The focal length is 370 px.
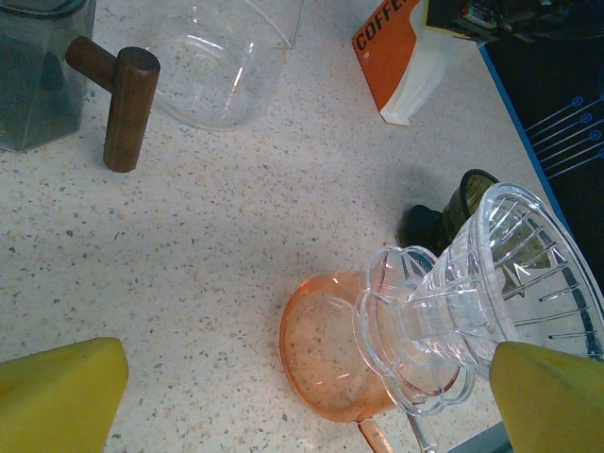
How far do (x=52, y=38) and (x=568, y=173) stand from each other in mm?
807

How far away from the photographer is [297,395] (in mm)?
248

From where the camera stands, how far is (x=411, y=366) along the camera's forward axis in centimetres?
19.2

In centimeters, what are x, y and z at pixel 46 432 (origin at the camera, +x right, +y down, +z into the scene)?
(-4.7, 3.8, 6.7)

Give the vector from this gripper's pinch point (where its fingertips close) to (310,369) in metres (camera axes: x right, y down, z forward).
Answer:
(0.005, 0.068, 0.169)

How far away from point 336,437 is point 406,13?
42.1 centimetres

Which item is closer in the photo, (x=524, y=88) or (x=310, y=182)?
(x=310, y=182)

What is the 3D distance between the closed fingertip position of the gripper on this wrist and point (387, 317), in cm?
10.9

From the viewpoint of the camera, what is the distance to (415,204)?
1.369ft

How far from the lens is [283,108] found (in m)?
0.358

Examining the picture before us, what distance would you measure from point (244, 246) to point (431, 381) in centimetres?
15.2

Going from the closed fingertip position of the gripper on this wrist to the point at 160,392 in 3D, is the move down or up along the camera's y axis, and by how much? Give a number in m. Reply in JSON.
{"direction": "down", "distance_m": 0.060}

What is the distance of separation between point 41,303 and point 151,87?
12.7cm

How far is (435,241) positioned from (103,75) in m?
0.306

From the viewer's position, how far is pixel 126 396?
7.76 inches

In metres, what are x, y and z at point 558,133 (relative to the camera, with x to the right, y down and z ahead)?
(0.495, -0.178, 0.702)

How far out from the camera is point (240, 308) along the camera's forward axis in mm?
253

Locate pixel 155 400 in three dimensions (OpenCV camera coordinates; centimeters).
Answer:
(-8.2, 9.8, 20.4)

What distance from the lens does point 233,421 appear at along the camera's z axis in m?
0.222

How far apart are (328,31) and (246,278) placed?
1.152 feet

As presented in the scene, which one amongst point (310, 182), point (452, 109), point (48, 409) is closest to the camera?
point (48, 409)

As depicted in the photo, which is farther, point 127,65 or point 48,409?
point 127,65

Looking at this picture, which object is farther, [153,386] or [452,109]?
[452,109]

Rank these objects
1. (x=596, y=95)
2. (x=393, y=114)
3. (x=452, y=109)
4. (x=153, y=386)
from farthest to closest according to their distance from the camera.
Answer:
(x=596, y=95)
(x=452, y=109)
(x=393, y=114)
(x=153, y=386)

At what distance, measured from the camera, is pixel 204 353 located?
22.8 cm

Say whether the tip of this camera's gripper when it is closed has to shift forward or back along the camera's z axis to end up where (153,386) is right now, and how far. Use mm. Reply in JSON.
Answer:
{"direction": "forward", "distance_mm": 113}

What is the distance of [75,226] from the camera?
0.709 feet
